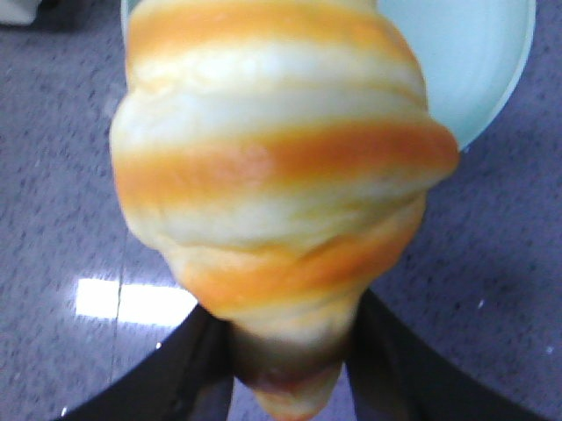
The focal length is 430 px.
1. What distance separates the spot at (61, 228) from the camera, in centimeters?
Approximately 24.1cm.
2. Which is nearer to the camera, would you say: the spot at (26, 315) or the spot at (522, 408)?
The spot at (522, 408).
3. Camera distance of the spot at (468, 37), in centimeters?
Approximately 22.5cm.
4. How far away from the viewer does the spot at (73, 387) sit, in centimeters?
Approximately 23.2cm.
